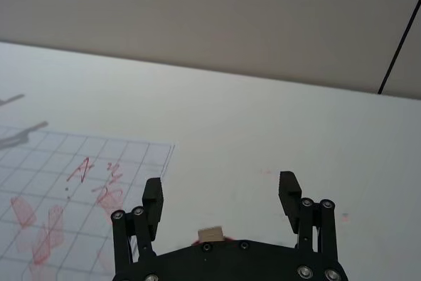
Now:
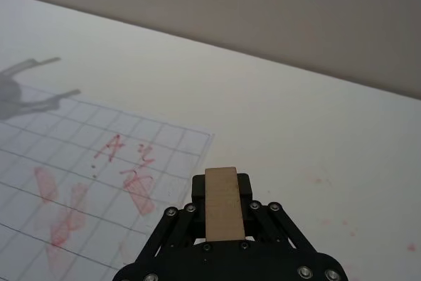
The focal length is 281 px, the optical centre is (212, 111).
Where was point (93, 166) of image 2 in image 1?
[66, 189]
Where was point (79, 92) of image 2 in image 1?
[46, 124]
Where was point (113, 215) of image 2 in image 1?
[89, 229]
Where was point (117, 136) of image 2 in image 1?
[87, 158]
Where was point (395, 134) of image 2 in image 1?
[332, 122]
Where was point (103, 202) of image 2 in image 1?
[79, 218]
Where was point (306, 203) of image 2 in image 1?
[259, 192]
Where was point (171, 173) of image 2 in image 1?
[138, 185]
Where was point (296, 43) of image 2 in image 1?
[241, 55]
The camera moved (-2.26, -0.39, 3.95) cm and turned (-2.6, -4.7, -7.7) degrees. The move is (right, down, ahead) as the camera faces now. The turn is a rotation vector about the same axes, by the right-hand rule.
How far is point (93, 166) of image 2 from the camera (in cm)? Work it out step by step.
Same point in image 1: (66, 189)
Lens distortion: small
Corrected for the turn = (66, 189) rotated by (2.6, 4.7, 7.7) degrees = (88, 155)
Parallax in y = 155 - 166 = -11 px
Pixels from centre = 155 - 111 = 44 px
Depth = (focal length * move down - pixels from centre * move ahead) / parallax = (281 * (-0.39) - 44 * 3.95) / (-11) = (-109.59 - 173.8) / (-11) = -283.39 / (-11) = 25.8 cm
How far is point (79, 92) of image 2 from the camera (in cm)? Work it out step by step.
Same point in image 1: (46, 124)
Lens distortion: small
Corrected for the turn = (46, 124) rotated by (2.6, 4.7, 7.7) degrees = (76, 91)
Parallax in x = 76 - 79 = -3 px, too small to triangulate
Estimated depth ~ 32.8 cm
